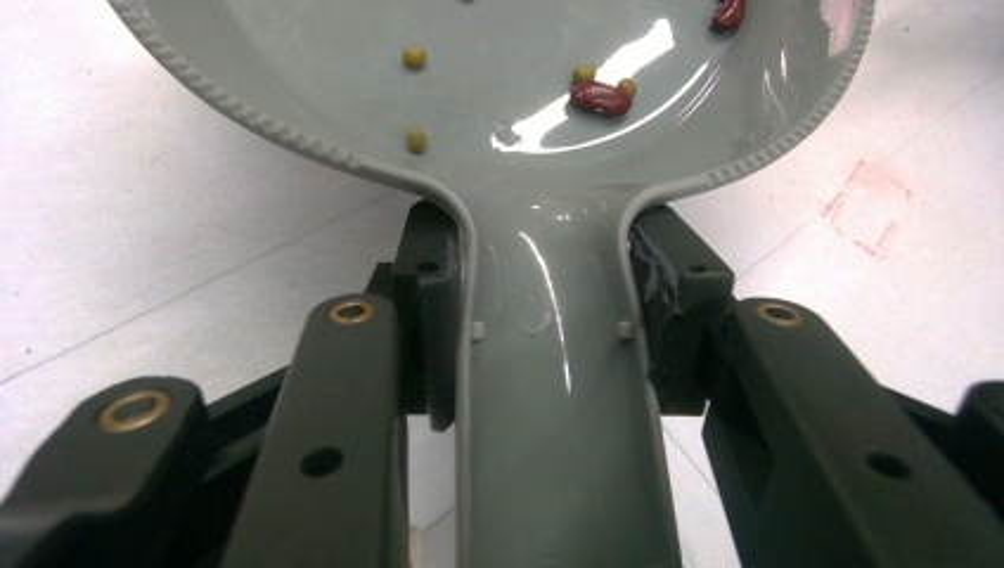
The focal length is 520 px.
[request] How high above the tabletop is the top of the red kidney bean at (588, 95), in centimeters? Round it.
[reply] 6
